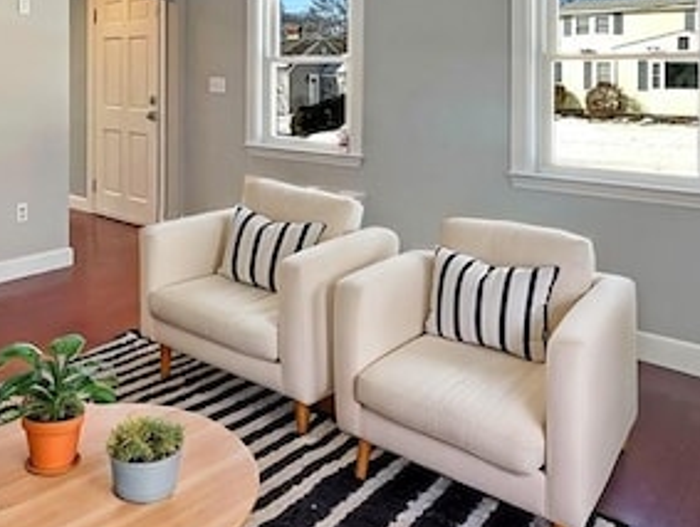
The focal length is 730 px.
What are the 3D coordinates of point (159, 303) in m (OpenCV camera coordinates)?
(-0.85, 0.17, 3.17)

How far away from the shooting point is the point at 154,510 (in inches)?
66.5

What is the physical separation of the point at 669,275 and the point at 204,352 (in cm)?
226

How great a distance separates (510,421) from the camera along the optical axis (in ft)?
7.49

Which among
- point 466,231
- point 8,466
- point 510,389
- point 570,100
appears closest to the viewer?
point 8,466

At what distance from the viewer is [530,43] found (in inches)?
156

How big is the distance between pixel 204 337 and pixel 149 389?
0.39 metres

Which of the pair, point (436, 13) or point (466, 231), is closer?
point (466, 231)

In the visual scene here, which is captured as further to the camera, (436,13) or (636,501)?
(436,13)

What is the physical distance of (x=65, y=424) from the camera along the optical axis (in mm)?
1734

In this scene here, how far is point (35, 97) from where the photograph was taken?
15.0 feet

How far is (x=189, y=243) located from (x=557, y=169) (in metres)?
2.00

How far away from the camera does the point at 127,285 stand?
15.5 feet

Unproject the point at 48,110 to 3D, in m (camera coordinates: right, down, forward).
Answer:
(-2.08, -1.05, 4.68)

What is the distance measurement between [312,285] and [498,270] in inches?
25.8

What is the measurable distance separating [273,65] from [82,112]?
2.68 metres

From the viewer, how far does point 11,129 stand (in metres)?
4.49

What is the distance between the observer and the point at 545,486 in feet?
7.47

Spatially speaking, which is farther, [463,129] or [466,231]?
[463,129]

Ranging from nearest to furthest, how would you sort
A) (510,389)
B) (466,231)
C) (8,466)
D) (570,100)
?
(8,466) < (510,389) < (466,231) < (570,100)

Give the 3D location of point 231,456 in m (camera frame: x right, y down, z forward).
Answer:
(-0.32, 0.49, 1.94)

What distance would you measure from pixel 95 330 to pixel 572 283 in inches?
96.5

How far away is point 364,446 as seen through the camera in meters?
2.66
